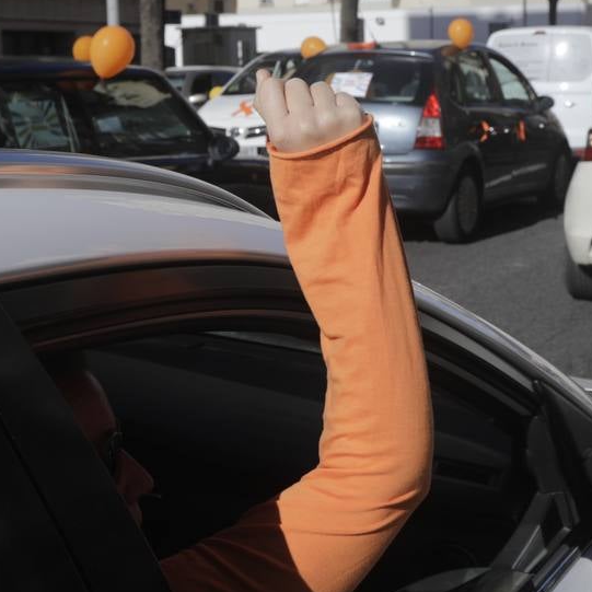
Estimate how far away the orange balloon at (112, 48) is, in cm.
692.2
